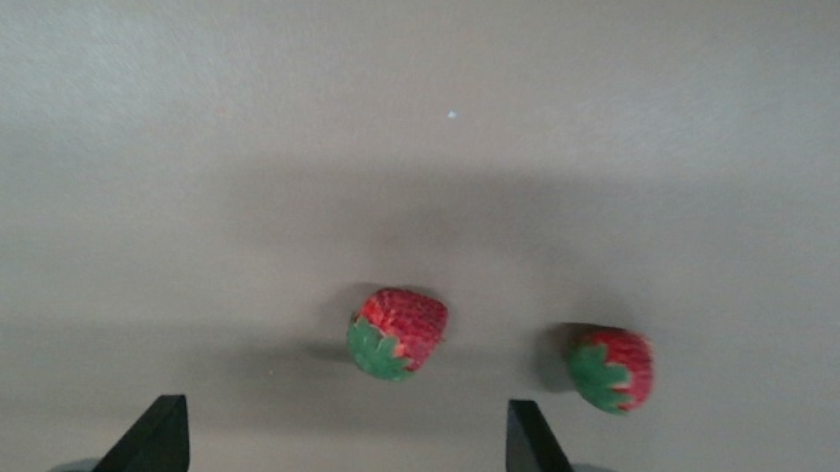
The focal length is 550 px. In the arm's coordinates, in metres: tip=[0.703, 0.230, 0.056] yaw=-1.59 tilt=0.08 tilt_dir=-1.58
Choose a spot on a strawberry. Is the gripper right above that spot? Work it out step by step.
Strawberry: at (395, 329)
Spot straight below the gripper: (349, 345)
Offset right in the image ≈ 0.016 m
Offset up in the image ≈ 0.016 m
Image right, in the arm's axes = (cos(yaw), sin(yaw)) = (cos(-1.59), sin(-1.59)) = (-0.019, -1.000)
Image up, in the arm's axes = (-sin(yaw), cos(yaw)) = (1.000, -0.019)
Move = offset right × image right + offset up × image up = 0.016 × (-0.019, -1.000) + 0.016 × (1.000, -0.019) = (0.016, -0.016) m
Goal = tip + move = (0.703, 0.230) + (0.016, -0.016) = (0.719, 0.214) m
Distance to move = √(0.016² + (-0.016)²) = 0.023 m
Lined up (within 0.02 m)? 0.023 ≥ 0.02, so no
